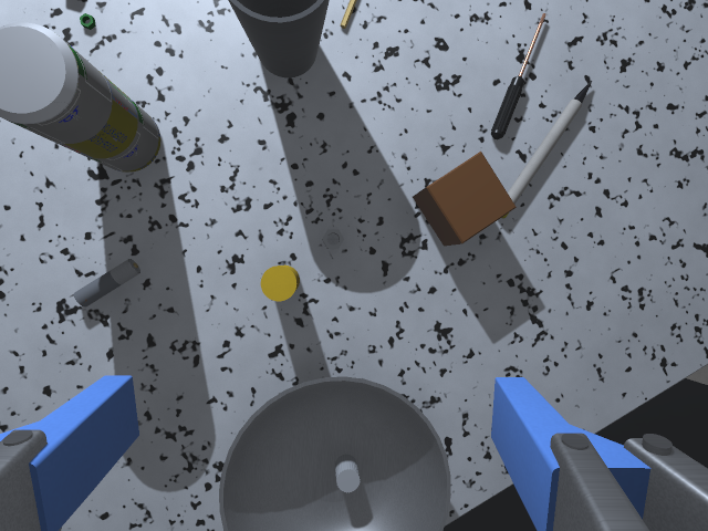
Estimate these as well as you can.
> Where along the depth axis is the block located at x=464, y=201, counting from the camera in millimetres? Tell me briefly.
It's roughly 334 mm from the lens.
> Report the depth value at the bowl located at x=305, y=453. (Unit: millimetres) Tell me briefly.
It's 372 mm away.
> The can located at x=71, y=101 and the battery located at x=106, y=282: which one is nearer to the camera? Tell me briefly.
Looks like the can.
> I need to know if point x=607, y=39 is closer than 720 mm to the camera. Write 1 for yes and 0 for no.
1
